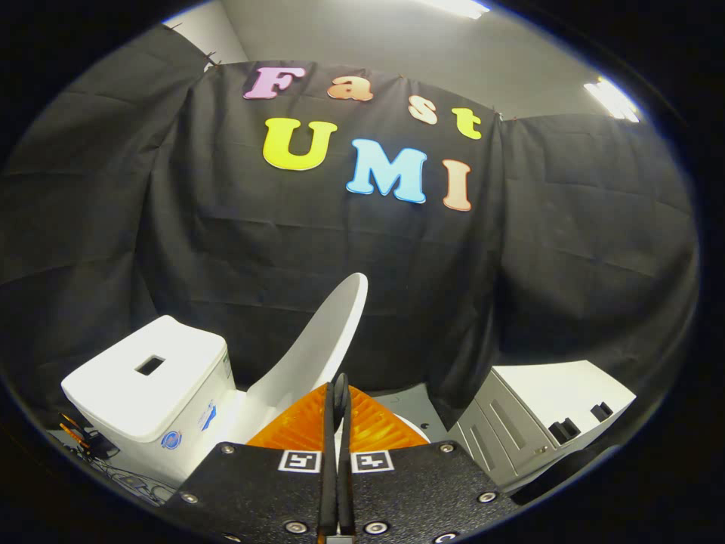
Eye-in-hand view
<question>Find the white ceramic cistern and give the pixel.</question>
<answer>column 151, row 381</answer>
